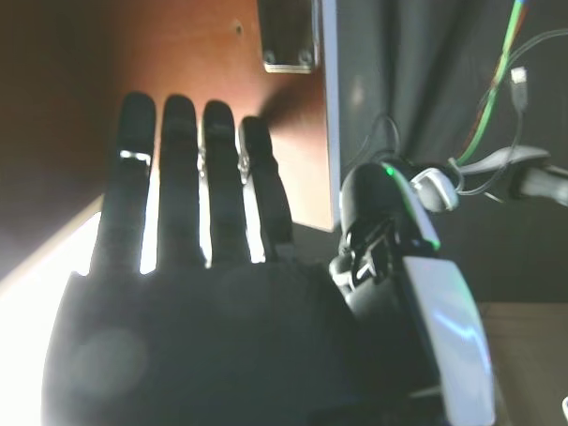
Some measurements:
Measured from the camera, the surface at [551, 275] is 34.9in away.
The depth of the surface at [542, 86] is 26.8in.
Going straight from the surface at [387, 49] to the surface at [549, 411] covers 67.4in.
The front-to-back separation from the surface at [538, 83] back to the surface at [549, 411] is 22.1in.
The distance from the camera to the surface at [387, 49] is 26.8in.
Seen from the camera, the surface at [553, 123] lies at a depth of 28.1in.
